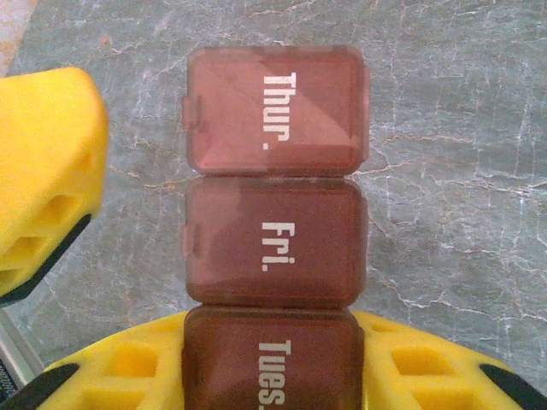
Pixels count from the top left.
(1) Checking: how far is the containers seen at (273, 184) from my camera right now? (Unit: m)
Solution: Estimated at 0.072 metres.
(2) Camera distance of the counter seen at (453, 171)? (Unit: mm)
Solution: The depth is 159 millimetres.
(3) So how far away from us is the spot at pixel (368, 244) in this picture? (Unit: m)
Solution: That's 0.172 metres.
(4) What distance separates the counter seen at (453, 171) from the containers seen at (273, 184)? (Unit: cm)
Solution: The distance is about 12.2 centimetres.
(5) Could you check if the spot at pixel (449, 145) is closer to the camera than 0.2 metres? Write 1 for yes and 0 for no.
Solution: 1
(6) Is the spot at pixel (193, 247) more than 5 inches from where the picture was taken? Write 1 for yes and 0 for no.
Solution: 0
